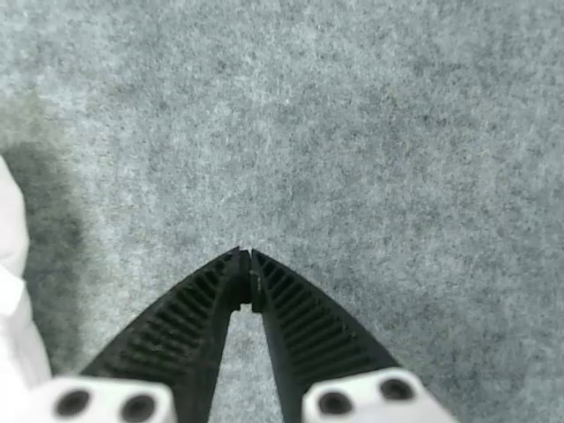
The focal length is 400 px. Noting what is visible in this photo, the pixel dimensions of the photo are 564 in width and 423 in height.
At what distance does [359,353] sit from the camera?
8.8 cm

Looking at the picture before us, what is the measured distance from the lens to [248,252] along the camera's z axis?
0.132m

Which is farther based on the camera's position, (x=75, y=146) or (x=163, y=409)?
(x=75, y=146)

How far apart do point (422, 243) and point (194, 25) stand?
0.109 meters

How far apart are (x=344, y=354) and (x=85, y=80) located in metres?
0.118

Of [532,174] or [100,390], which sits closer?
[100,390]

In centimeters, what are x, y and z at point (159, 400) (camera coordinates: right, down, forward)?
(-2.1, 3.5, 7.2)

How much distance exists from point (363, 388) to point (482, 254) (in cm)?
9.2

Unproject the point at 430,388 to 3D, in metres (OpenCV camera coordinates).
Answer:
(0.057, 0.067, 0.148)

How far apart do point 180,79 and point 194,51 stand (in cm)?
1.0

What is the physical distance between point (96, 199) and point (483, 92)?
0.139 metres

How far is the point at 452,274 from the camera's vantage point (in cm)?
14.6

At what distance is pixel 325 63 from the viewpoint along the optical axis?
0.137 metres

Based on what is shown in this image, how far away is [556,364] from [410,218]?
3.14 inches

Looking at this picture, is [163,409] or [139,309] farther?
[139,309]

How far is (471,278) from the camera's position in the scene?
0.146 meters

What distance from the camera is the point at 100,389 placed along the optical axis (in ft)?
0.242

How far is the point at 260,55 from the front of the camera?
0.136m

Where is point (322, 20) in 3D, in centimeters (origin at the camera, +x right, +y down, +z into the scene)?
(1.6, -6.2, 13.5)

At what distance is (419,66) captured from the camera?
0.453 ft

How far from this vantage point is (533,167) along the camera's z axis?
5.64 inches
